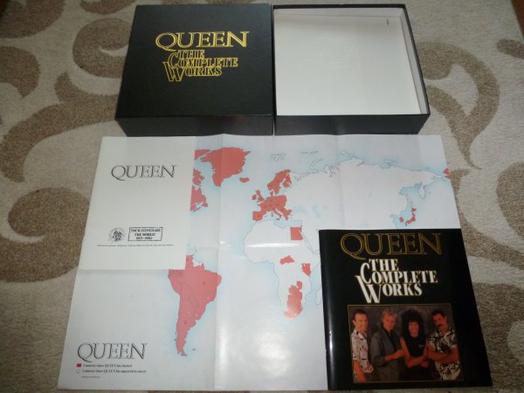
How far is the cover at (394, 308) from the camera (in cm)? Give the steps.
Endpoints: (322, 308), (477, 308)
Actual size ≈ 28.6 cm
Size in the image = 477 − 322 = 155 px
Focal length ≈ 360 px
Depth = focal length × actual size / size in the image = 360 × 28.6 / 155 = 66.4 cm
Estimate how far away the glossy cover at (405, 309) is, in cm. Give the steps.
Endpoints: (323, 310), (478, 310)
Actual size ≈ 28.5 cm
Size in the image = 478 − 323 = 155 px
Depth = focal length × actual size / size in the image = 360 × 28.5 / 155 = 66.2 cm
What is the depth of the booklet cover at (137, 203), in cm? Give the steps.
Endpoints: (137, 137), (137, 270)
Actual size ≈ 27.6 cm
Size in the image = 270 − 137 = 133 px
Depth = focal length × actual size / size in the image = 360 × 27.6 / 133 = 74.7 cm
